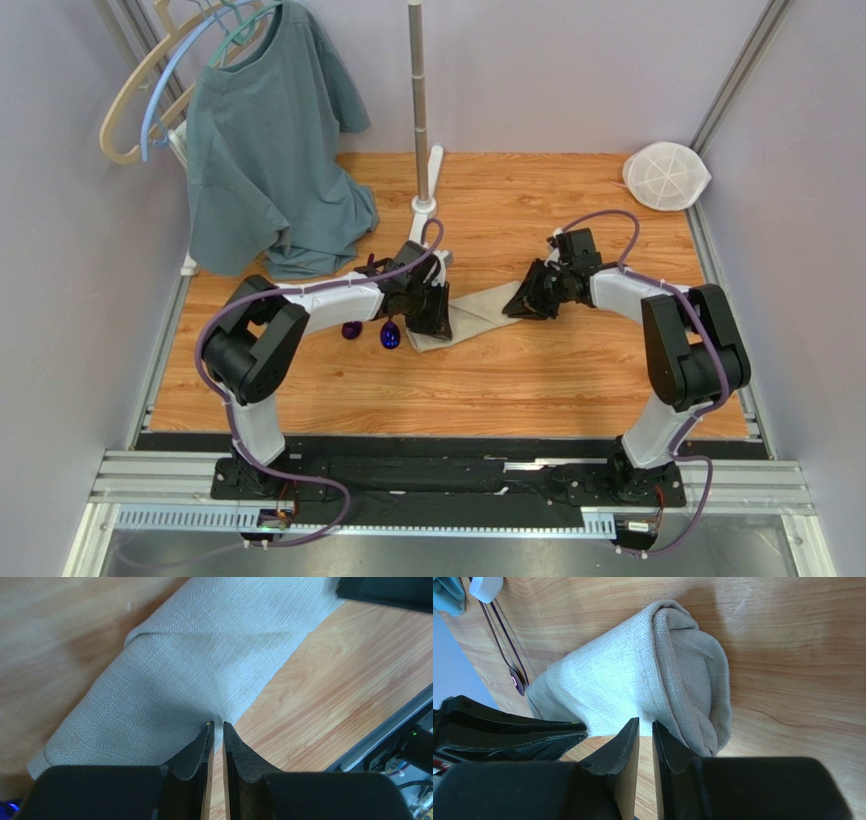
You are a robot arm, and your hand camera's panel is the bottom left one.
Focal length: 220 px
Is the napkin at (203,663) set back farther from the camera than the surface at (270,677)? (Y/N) N
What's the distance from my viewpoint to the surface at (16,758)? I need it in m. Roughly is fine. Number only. 0.12
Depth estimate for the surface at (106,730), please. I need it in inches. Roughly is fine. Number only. 5
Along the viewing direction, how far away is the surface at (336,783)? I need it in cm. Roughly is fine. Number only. 3
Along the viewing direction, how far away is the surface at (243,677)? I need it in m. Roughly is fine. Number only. 0.15
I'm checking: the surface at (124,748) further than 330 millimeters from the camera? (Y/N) N
